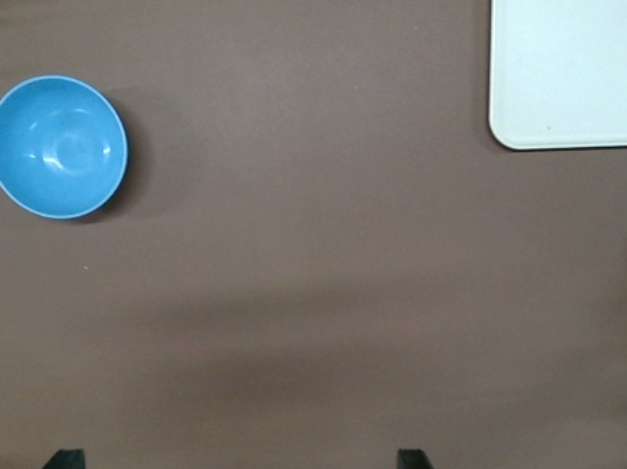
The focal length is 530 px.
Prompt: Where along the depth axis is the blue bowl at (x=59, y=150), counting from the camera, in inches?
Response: 21.3 in.

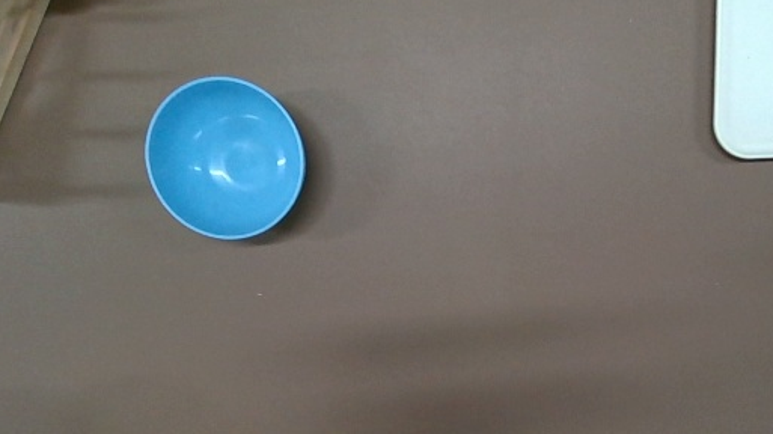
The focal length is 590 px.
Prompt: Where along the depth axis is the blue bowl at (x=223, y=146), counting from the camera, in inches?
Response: 20.8 in.

